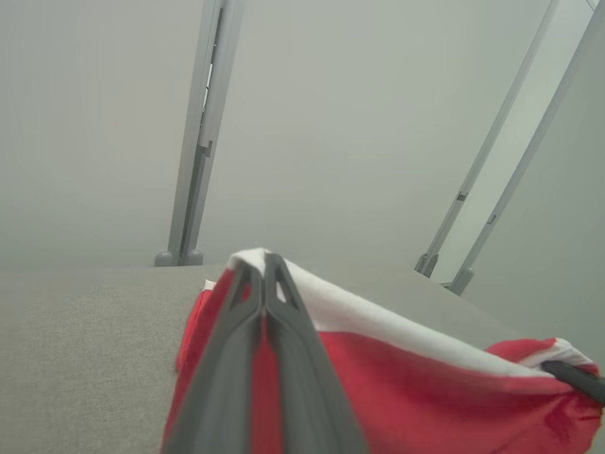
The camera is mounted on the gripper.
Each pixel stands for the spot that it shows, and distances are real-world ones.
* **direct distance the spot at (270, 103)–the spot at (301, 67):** 10.3 centimetres
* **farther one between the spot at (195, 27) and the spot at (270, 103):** The spot at (270, 103)
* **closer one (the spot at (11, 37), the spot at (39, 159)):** The spot at (11, 37)
